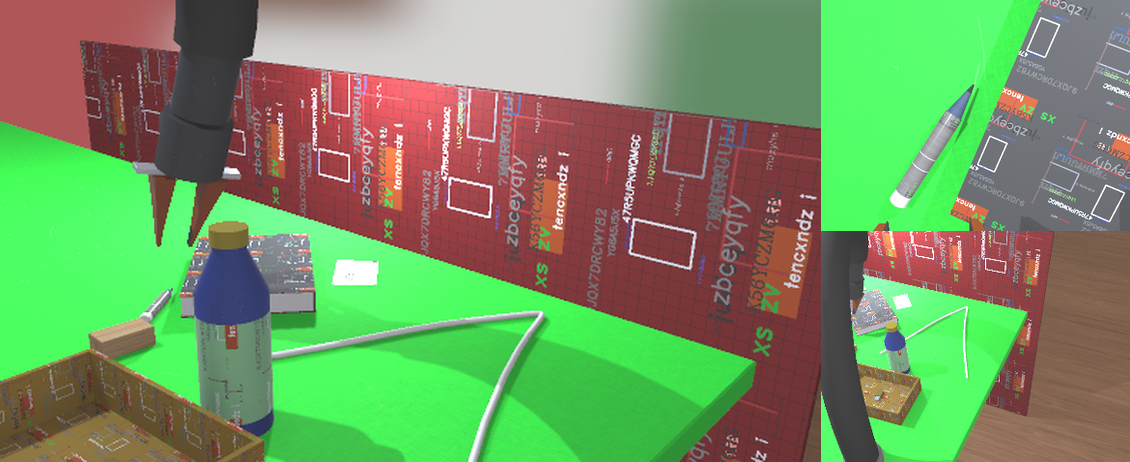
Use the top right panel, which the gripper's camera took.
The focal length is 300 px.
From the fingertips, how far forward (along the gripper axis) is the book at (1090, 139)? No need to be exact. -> 5 cm
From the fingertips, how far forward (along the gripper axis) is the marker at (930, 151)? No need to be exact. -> 7 cm
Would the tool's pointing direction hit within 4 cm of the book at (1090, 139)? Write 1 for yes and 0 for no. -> 0
